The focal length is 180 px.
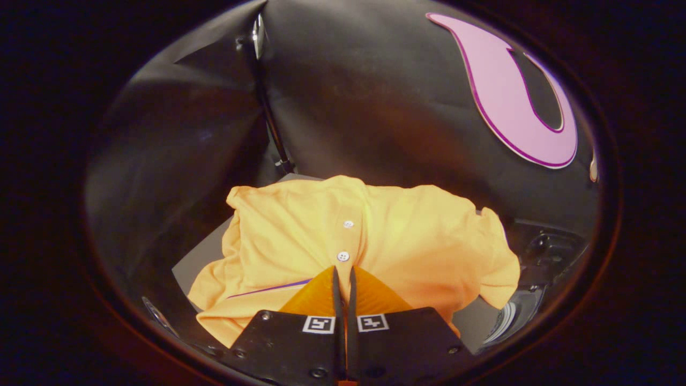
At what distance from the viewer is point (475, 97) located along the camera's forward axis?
157mm
